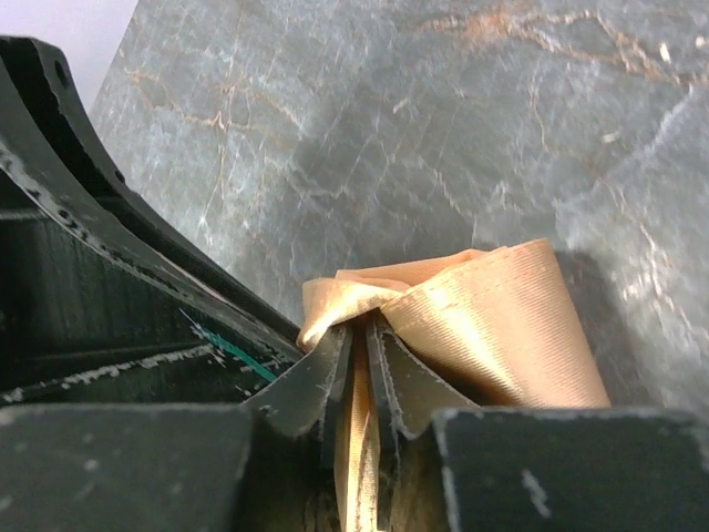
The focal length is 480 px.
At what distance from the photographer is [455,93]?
5.87 inches

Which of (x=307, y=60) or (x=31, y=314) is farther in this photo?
(x=307, y=60)

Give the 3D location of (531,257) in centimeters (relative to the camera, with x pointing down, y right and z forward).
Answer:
(-0.2, 4.0, 10.7)

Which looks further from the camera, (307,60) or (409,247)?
(307,60)

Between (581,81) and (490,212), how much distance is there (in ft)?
0.134

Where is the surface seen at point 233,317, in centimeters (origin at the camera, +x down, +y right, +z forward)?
(1.3, -3.1, 12.3)

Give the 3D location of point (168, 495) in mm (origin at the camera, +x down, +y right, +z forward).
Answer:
(15, -12, 31)

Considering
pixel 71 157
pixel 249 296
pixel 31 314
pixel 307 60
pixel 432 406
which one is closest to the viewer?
pixel 432 406

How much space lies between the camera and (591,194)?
11.8 centimetres

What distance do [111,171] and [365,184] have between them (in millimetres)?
81

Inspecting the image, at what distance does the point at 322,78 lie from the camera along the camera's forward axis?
19.4cm

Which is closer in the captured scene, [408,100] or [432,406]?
[432,406]

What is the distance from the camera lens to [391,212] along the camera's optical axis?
0.531 ft

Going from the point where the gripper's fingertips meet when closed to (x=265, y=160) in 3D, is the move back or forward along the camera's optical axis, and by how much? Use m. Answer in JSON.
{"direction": "forward", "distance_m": 0.065}

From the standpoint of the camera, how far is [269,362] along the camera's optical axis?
12.8 centimetres

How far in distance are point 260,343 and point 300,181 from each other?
0.293ft

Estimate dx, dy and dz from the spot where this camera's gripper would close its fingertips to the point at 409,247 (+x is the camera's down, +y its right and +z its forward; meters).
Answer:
(-0.023, 0.016, 0.006)

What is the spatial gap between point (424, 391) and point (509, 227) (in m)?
0.066

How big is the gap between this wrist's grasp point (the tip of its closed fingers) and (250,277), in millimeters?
80

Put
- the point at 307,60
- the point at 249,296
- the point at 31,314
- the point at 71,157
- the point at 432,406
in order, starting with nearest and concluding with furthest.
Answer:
the point at 432,406 < the point at 31,314 < the point at 71,157 < the point at 249,296 < the point at 307,60

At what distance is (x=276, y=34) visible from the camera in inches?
8.61

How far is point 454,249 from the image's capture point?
14.4cm

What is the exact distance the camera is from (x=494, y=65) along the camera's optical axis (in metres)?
0.141

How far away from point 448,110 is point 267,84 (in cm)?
10.3

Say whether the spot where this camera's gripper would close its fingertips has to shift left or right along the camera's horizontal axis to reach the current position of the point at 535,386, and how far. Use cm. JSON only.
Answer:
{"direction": "right", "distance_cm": 3.7}

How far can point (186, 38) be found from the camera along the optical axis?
11.08 inches

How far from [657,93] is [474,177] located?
0.049 metres
